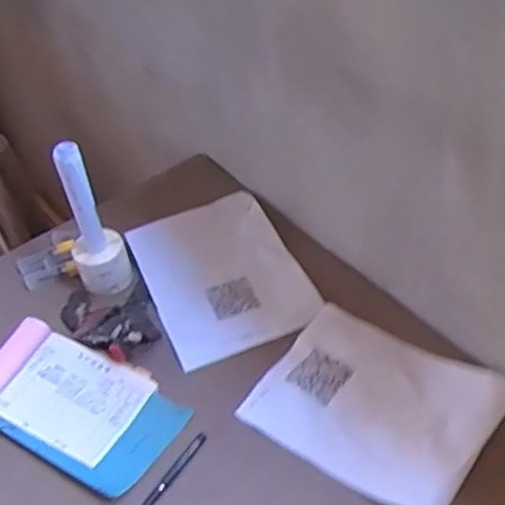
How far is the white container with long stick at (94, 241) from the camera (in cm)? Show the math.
Edges: (58, 143), (115, 296)
Real size ≈ 21.0 cm
Size in pixels = √((115 − 58)² + (296 − 143)²) = 163 px
Focal length ≈ 660 px
Depth = focal length × real size ÷ size in pixels = 660 × 21.0 ÷ 163 = 85.0 cm
